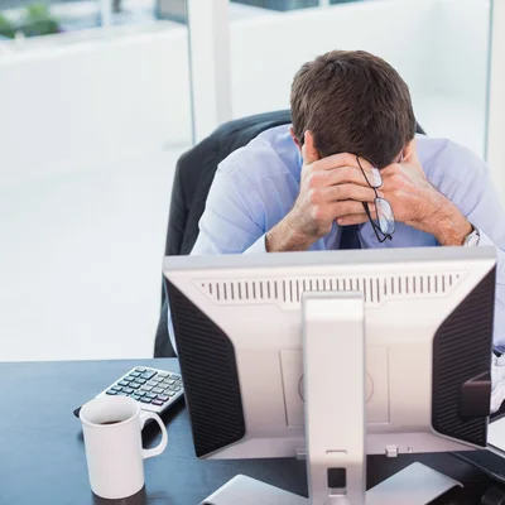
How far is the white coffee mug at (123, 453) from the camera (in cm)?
140.9
